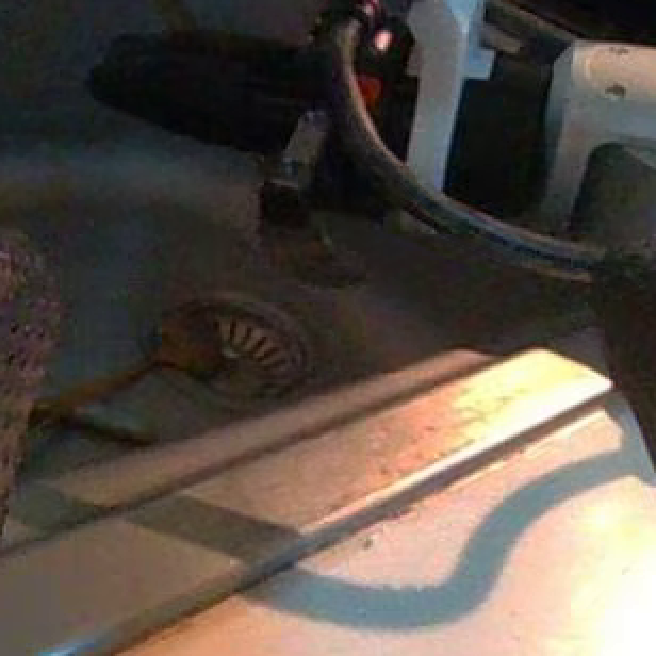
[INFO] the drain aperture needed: 8.8cm
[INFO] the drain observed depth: 47.8cm
